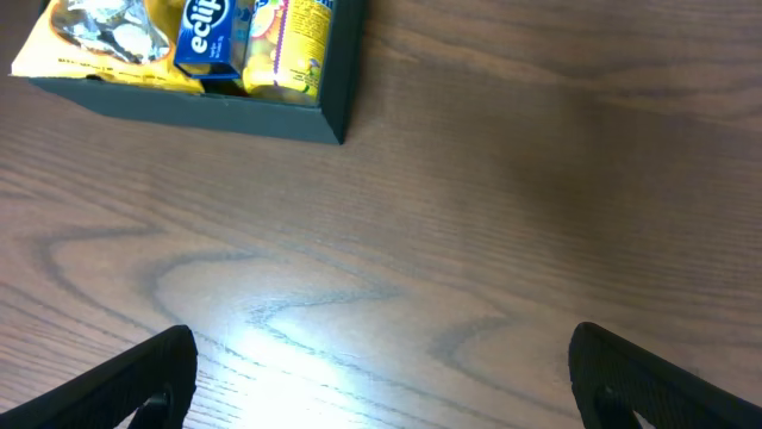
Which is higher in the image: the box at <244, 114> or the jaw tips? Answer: the box at <244, 114>
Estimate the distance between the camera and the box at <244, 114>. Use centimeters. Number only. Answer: 25.9
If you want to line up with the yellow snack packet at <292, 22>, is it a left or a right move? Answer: left
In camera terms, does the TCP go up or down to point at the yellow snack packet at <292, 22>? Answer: up
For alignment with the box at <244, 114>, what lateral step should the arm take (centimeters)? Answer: left: 9.0
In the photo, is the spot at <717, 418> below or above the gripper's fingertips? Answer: below
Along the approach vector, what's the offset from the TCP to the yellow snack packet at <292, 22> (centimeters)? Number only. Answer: 18.3
